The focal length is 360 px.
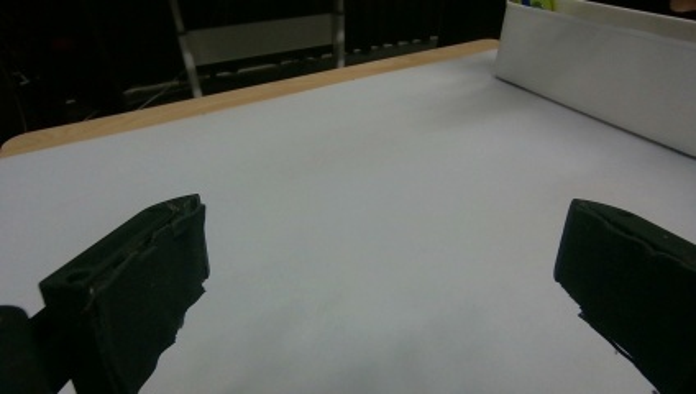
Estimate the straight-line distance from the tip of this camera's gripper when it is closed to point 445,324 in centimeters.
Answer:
11.7

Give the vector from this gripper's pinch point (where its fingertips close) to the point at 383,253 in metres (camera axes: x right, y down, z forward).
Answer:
(0.014, 0.030, 0.128)

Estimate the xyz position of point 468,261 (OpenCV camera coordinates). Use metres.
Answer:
(0.080, 0.043, 0.236)

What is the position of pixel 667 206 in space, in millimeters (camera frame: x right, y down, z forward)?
(257, 7, 284)

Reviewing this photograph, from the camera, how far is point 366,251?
0.793ft

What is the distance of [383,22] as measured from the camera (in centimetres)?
247.9

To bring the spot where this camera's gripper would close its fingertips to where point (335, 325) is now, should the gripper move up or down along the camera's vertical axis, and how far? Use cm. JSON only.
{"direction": "down", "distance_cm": 6.4}

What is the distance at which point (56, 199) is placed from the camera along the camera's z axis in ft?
0.916

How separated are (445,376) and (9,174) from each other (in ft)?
1.241

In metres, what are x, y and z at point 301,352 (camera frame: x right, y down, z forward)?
(-0.025, 0.081, 0.186)

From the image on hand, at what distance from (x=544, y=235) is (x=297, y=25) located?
68.85 inches

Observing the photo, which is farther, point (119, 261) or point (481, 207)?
point (481, 207)

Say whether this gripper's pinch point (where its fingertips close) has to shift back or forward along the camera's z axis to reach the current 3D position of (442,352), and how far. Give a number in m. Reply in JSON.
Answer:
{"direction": "forward", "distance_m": 0.074}

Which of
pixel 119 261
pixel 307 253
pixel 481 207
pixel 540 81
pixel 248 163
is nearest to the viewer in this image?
pixel 119 261

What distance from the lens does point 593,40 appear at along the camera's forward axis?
1.215ft

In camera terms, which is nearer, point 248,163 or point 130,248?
point 130,248

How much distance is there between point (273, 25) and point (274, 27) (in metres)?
0.012

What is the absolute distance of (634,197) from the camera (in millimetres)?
291

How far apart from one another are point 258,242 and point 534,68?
1.299 ft

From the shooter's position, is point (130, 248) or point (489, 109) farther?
point (489, 109)

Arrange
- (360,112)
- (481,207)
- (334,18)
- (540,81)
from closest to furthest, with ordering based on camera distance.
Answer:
(481,207) → (360,112) → (540,81) → (334,18)

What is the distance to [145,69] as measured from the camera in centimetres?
191.0

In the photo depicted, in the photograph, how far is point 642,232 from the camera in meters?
0.067

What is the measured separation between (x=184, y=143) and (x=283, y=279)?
0.203 meters

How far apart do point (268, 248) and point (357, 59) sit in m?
2.363

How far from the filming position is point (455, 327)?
0.199m

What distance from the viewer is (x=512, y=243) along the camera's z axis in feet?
0.817
